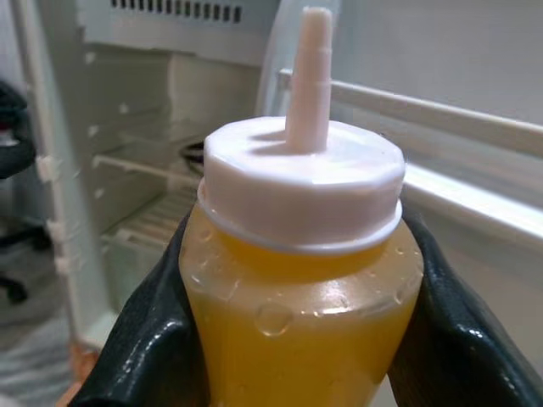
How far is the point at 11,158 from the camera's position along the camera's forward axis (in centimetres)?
99.5

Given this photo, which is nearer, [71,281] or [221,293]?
[221,293]

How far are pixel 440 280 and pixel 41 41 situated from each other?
63.1 cm

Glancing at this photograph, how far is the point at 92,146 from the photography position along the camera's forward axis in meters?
0.642

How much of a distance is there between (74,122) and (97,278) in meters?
0.352

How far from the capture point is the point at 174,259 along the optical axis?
0.066m

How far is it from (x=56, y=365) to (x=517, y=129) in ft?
3.763

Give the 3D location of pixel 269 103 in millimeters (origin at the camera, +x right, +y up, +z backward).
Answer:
(0, 79, -272)

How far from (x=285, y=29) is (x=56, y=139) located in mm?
492

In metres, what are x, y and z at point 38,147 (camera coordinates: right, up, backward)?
(-0.383, 0.090, -0.558)

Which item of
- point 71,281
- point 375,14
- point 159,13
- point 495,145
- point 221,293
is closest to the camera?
point 221,293

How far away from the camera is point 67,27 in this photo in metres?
0.532

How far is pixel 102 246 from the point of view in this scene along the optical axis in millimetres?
731

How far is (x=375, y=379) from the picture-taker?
2.53 inches

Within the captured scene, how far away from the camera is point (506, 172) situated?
7.02 inches

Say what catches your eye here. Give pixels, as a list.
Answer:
- white nozzle cap [303,181]

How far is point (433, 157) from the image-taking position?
0.205 m

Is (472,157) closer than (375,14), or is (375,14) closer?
(472,157)
